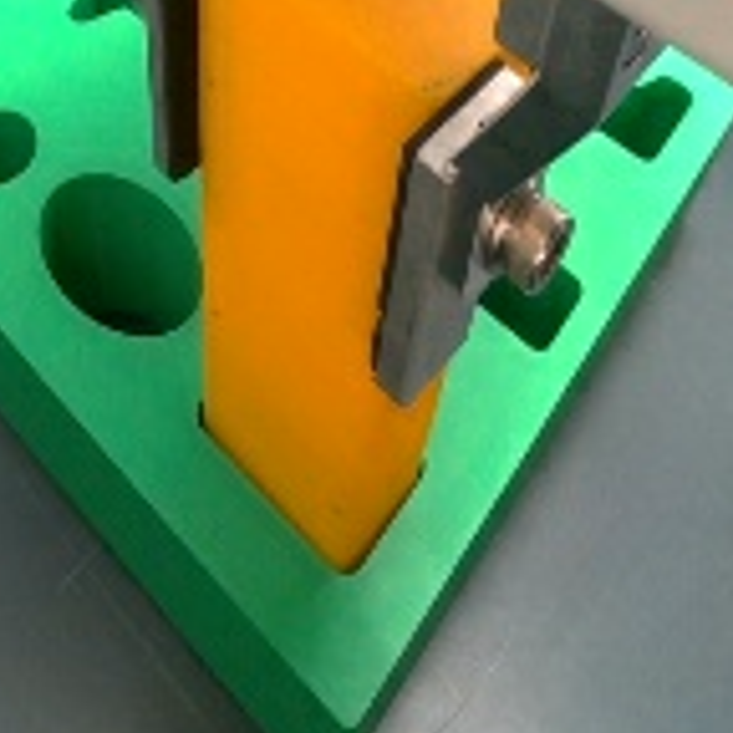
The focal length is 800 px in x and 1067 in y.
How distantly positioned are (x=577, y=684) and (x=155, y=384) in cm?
13.8

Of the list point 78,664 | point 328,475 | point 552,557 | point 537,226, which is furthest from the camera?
point 552,557

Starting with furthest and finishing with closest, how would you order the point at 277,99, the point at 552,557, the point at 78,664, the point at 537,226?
the point at 552,557
the point at 78,664
the point at 277,99
the point at 537,226

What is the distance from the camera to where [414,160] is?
109 millimetres

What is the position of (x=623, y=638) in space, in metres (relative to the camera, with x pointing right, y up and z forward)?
(0.076, -0.061, 0.250)

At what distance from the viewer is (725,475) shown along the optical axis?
284 millimetres

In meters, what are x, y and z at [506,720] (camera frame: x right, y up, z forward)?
(0.039, -0.075, 0.231)

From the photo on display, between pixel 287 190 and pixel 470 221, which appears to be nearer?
pixel 470 221

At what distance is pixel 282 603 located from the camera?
182 mm

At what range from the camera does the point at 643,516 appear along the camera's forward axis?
10.66 inches

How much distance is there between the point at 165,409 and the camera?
20.1 cm

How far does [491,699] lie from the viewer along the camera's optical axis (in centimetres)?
23.4

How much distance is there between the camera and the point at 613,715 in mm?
238

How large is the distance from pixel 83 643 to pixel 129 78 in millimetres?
137

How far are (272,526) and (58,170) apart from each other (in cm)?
11.2

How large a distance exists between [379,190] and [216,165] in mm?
38

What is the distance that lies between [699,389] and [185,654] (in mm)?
193

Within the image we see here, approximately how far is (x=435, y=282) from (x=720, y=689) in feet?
0.59

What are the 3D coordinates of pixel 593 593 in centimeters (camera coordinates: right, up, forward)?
(6.8, -5.2, 25.5)

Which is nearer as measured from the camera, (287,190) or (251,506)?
(287,190)

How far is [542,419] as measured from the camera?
220 millimetres

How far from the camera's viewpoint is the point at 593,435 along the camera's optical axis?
11.13 inches
